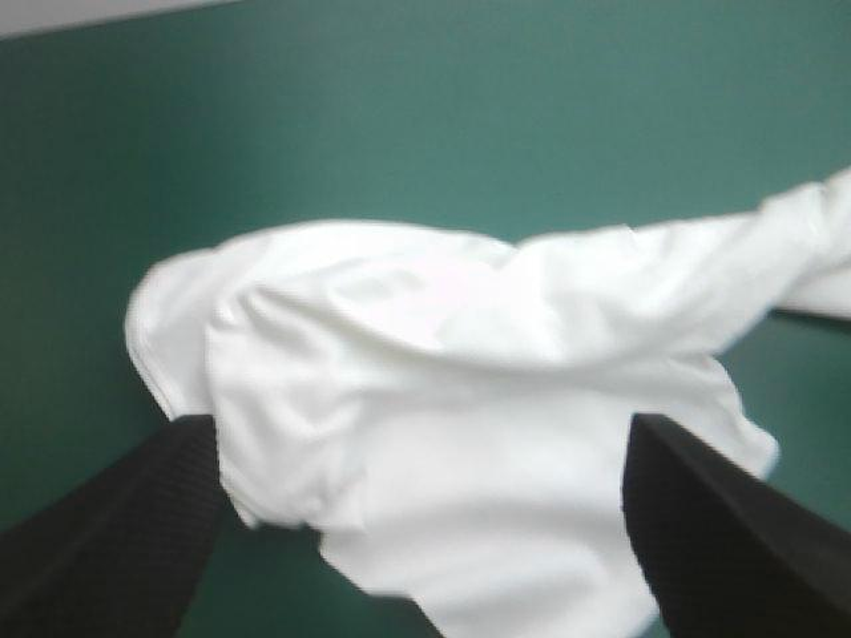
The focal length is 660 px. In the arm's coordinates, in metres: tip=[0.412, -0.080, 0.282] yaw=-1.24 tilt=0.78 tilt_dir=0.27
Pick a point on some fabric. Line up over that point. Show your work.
Fabric: at (423, 392)
Spot straight below the gripper: (403, 531)
Gap right in the picture ≈ 0.012 m
Gap up in the picture ≈ 0.066 m
Picture right, in the arm's axes = (cos(yaw), sin(yaw)) = (cos(-1.24), sin(-1.24)) = (0.325, -0.946)
Picture up, in the arm's axes = (-sin(yaw), cos(yaw)) = (0.946, 0.325)
Move = gap right · picture right + gap up · picture up = 0.012 · (0.325, -0.946) + 0.066 · (0.946, 0.325) = (0.066, 0.010) m
Target = tip + move = (0.412, -0.080) + (0.066, 0.010) = (0.478, -0.070) m
Length of the move = √(0.066² + 0.010²) = 0.067 m
Already lined up (within 0.02 m)? 0.067 ≥ 0.02, so no
